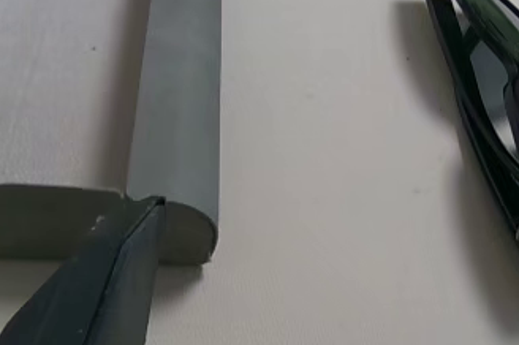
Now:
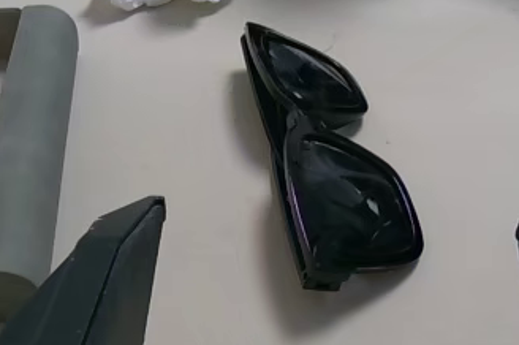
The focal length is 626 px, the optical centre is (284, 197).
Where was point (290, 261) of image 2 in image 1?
[489, 241]
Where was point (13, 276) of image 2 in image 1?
[197, 212]
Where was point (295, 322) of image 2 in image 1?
[503, 317]
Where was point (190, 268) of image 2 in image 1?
[373, 230]
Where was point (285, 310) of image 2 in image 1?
[490, 301]
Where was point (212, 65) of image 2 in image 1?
out of view
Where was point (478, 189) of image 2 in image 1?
out of view
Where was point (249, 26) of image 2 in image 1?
out of view
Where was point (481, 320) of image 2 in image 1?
out of view
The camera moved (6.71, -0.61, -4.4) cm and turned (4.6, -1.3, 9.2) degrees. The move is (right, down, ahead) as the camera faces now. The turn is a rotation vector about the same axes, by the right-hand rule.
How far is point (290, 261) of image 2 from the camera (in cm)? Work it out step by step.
Match in image 1: (489, 241)
Lens distortion: small
Without the rotation = (489, 241) rotated by (-4.6, 1.3, -9.2) degrees = (515, 257)
Shift in x = 515 − 290 = 225 px
Pixels from centre = 515 − 284 = 231 px
Depth = (focal length × move right − pixels from centre × move ahead) / shift = (626 × 6.71 − 231 × (-4.4)) / 225 = (4200.46 − (-1016.4)) / 225 = 5216.86 / 225 = 23.2 cm
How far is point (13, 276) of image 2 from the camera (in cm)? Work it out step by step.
Match in image 1: (197, 212)
Lens distortion: small
Without the rotation = (197, 212) rotated by (-4.6, 1.3, -9.2) degrees = (218, 275)
Shift in x = 218 − 13 = 205 px
Pixels from centre = 218 − 284 = -66 px
Depth = (focal length × move right − pixels from centre × move ahead) / shift = (626 × 6.71 − (-66) × (-4.4)) / 205 = (4200.46 − 290.4) / 205 = 3910.06 / 205 = 19.1 cm
